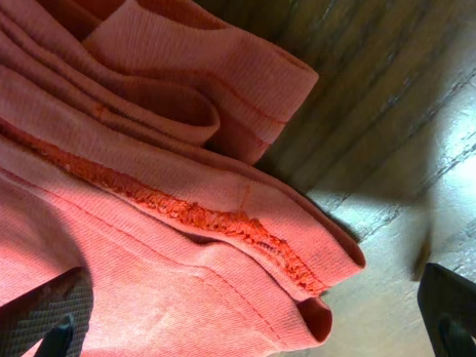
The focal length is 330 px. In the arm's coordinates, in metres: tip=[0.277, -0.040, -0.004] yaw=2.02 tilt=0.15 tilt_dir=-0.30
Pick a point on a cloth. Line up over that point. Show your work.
Cloth: pixel (113, 102)
Where the gripper would land: (252, 289)
Offset right in the picture ~ -0.024 m
Offset up in the picture ~ 0.059 m
Picture right, in the arm's axes = (cos(yaw), sin(yaw)) = (cos(2.02), sin(2.02)) = (-0.434, 0.901)
Picture up, in the arm's axes = (-sin(yaw), cos(yaw)) = (-0.901, -0.434)
Move = offset right * picture right + offset up * picture up = -0.024 * (-0.434, 0.901) + 0.059 * (-0.901, -0.434) = (-0.043, -0.047) m
Goal = tip + move = (0.277, -0.040) + (-0.043, -0.047) = (0.234, -0.087) m
Length of the move = sqrt((-0.043)**2 + (-0.047)**2) = 0.064 m
Lined up already (within 0.02 m)? 0.064 >= 0.02, so no
